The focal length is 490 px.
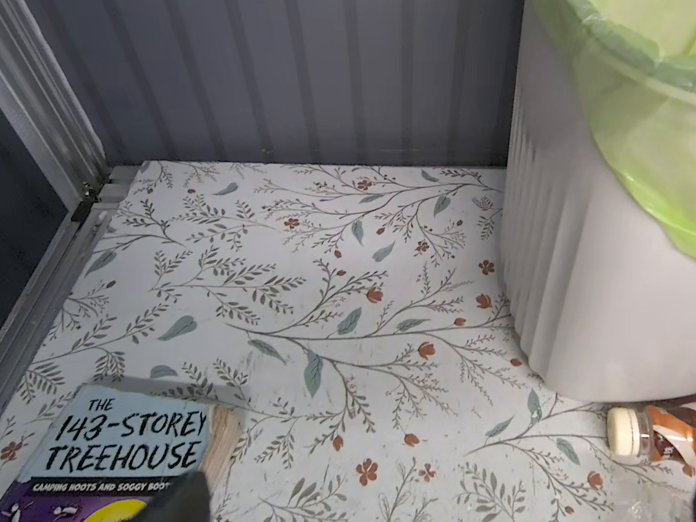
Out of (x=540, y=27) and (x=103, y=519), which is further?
(x=103, y=519)

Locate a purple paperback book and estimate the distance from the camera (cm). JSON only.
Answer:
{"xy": [114, 462], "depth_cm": 39.2}

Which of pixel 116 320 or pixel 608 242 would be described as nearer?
pixel 608 242

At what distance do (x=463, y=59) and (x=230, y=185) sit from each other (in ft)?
0.96

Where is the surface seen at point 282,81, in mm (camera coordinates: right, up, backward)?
(-67, 186, -550)

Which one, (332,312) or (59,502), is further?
(332,312)

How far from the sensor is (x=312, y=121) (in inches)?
23.06

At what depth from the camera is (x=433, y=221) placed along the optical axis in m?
0.53

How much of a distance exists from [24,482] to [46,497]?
0.02m

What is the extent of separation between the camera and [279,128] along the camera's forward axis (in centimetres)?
59.8

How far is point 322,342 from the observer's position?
45.7cm

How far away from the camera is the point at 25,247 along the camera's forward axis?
59.4 centimetres

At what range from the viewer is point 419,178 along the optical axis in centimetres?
57.2

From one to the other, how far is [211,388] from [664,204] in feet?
1.22

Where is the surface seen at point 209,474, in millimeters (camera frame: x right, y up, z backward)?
(-89, -135, -377)

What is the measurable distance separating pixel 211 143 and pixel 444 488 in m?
0.45

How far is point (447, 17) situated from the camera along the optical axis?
1.545 ft

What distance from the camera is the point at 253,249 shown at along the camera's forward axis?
1.740ft
